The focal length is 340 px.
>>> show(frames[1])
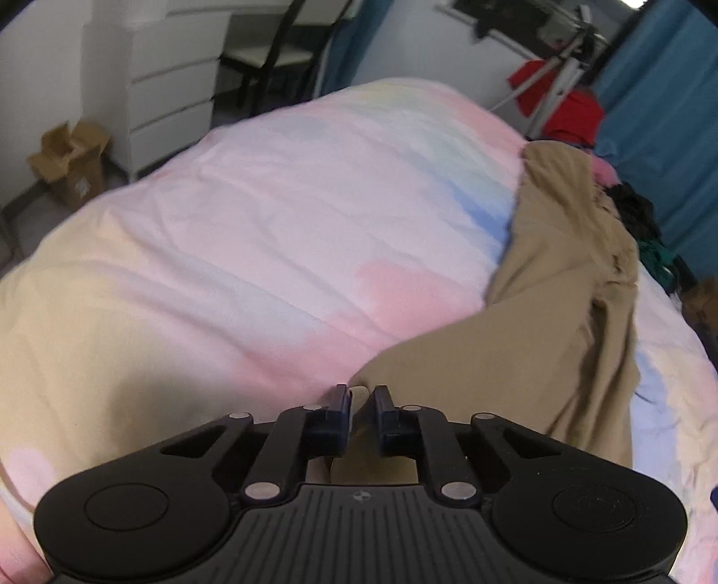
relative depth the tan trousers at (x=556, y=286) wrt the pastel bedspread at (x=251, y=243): 72 millimetres
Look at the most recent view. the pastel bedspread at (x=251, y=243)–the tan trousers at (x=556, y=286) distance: 254 millimetres
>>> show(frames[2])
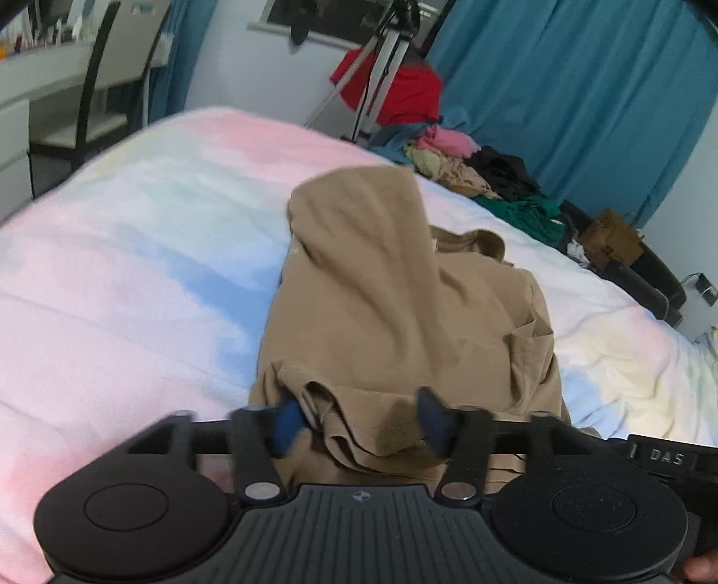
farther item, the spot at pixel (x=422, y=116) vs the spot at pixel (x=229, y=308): the spot at pixel (x=422, y=116)
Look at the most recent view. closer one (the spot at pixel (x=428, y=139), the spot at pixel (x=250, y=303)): the spot at pixel (x=250, y=303)
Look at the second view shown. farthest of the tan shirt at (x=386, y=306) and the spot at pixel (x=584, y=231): the spot at pixel (x=584, y=231)
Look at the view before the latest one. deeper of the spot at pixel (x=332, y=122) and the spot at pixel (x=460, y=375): the spot at pixel (x=332, y=122)
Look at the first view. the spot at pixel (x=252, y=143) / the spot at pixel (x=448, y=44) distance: 1586 millimetres
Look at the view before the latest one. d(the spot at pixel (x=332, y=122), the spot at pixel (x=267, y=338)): 250 millimetres
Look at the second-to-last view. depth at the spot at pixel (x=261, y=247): 196 millimetres
